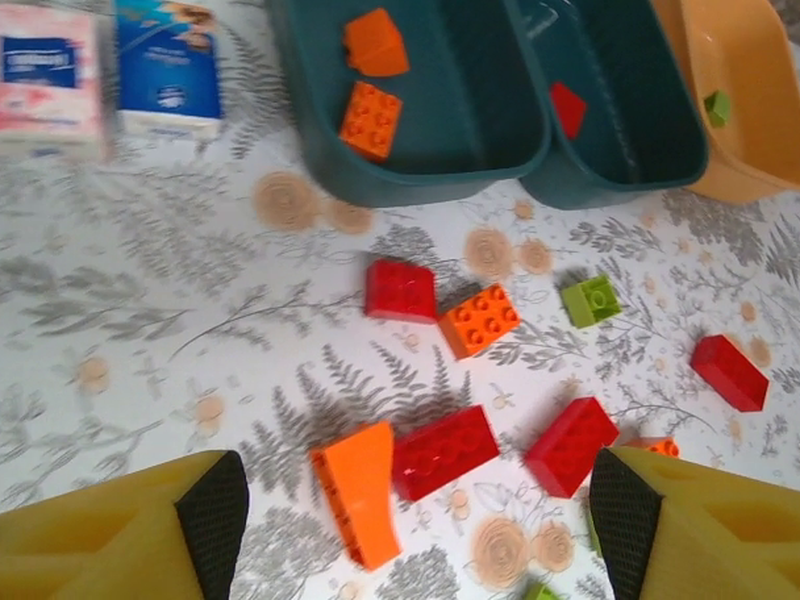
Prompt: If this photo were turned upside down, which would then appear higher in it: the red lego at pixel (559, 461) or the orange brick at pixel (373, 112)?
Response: the red lego

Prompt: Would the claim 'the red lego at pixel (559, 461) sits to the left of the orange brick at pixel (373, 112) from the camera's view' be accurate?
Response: no

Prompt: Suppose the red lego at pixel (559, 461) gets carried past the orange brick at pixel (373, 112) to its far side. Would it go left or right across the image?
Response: left

